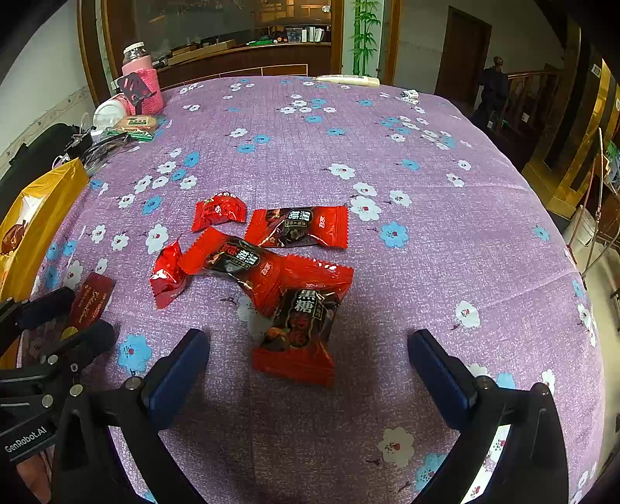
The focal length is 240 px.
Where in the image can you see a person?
(494, 85)

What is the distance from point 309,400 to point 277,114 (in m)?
0.324

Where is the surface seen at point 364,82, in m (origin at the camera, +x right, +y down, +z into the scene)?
(0.114, -0.371, 0.383)

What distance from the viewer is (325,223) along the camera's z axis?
5.68 inches

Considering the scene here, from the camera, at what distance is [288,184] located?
0.184 meters

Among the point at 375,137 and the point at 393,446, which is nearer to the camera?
the point at 393,446

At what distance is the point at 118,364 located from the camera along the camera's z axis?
0.314ft

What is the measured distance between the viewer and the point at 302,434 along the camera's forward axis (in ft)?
0.277

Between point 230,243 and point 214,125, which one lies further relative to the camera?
point 214,125

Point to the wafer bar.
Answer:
(91,301)

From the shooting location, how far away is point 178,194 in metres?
0.180

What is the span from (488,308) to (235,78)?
608mm

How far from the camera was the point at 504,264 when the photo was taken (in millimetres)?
136

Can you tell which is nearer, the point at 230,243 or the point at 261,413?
the point at 261,413

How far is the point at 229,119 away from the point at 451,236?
11.87 inches

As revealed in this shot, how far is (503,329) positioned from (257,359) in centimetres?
14.5

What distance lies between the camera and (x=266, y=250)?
0.133 meters

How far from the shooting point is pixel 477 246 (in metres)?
0.146

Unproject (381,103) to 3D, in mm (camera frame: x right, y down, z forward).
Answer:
(119, -259, 316)
